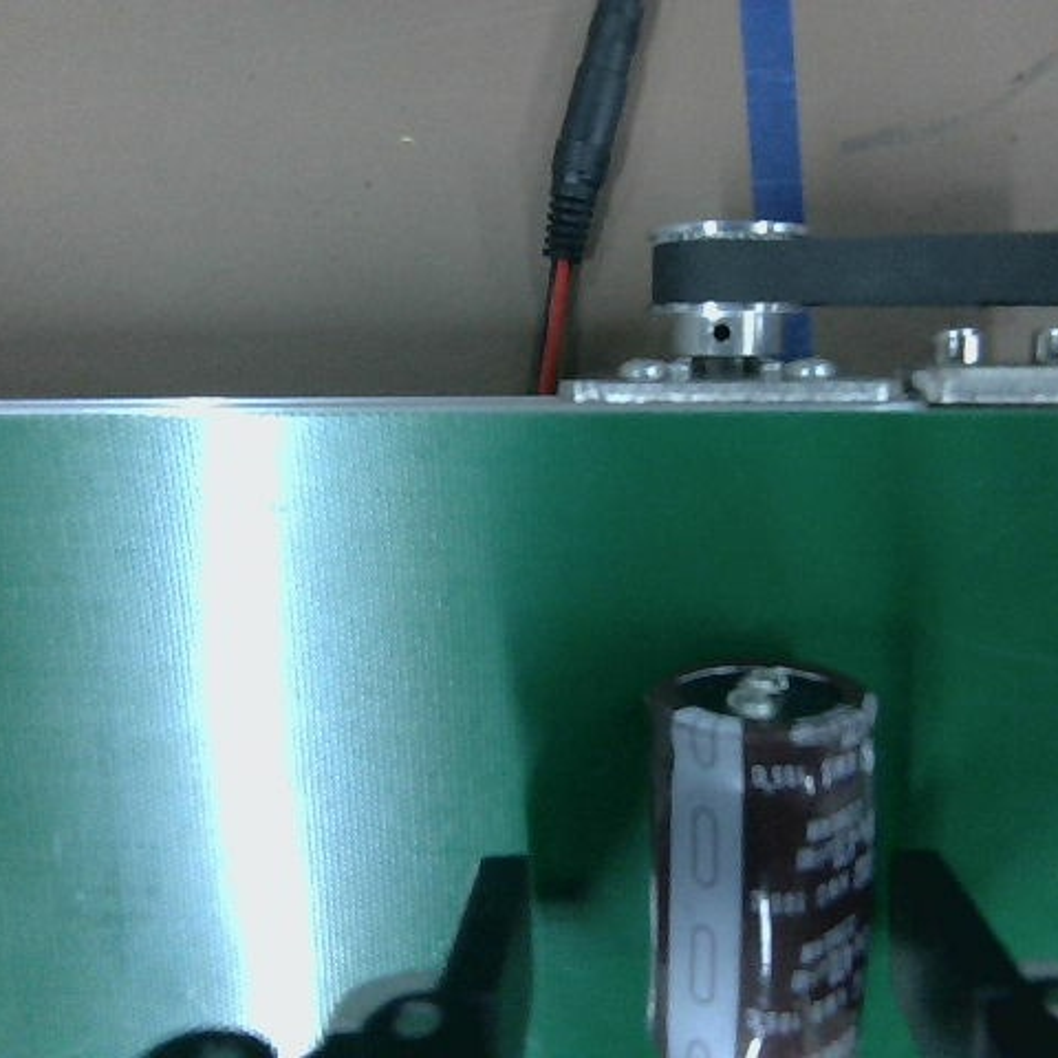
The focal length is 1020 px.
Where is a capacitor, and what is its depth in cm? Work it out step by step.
Pixel: (765, 748)
Edges: (655, 860), (871, 860)
Apparent size = 871 - 655 = 216 px
Physical size ~ 3.0 cm
Distance from the camera = focal length * physical size / apparent size = 1020 * 3.0 / 216 = 14.2 cm
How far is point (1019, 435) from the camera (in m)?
0.145
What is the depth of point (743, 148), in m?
0.205
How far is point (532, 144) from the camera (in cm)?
20.7
